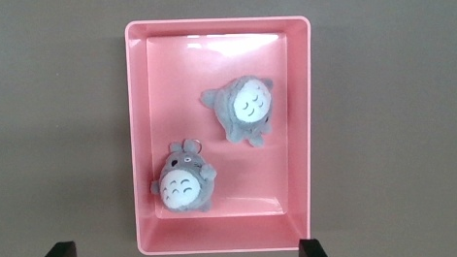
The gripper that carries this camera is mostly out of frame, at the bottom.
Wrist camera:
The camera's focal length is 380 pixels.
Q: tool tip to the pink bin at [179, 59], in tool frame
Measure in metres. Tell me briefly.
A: I'd say 0.038 metres left, 0.089 metres up and 0.439 metres forward.
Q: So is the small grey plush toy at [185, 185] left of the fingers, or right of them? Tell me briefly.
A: That's left.
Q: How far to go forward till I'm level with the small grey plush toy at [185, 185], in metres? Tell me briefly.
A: Close to 0.367 metres.
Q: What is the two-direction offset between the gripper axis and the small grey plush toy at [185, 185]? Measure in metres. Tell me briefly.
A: It's 0.024 metres left and 0.092 metres down.
